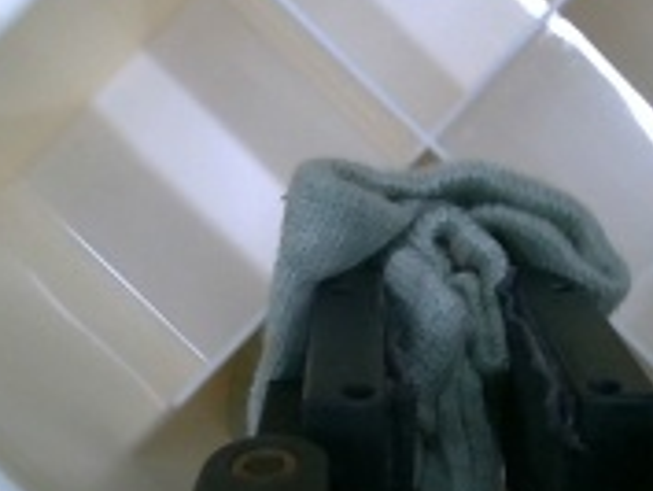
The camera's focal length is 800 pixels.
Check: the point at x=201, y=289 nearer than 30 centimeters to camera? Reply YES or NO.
YES
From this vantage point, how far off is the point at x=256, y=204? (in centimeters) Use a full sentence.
The distance from the camera to the point at x=256, y=204 is 16.6 centimeters.
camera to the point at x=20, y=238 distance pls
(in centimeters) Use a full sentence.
The distance from the camera to the point at x=20, y=238 is 16.2 centimeters.
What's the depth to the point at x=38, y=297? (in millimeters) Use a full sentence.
Measured from the camera, the point at x=38, y=297 is 145 millimeters away.
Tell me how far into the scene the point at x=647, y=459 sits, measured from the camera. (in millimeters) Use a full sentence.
Measured from the camera, the point at x=647, y=459 is 69 millimeters away.
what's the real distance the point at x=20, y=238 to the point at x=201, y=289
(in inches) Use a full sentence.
The 3D distance between the point at x=20, y=238 and the point at x=201, y=289 comes to 1.4 inches.
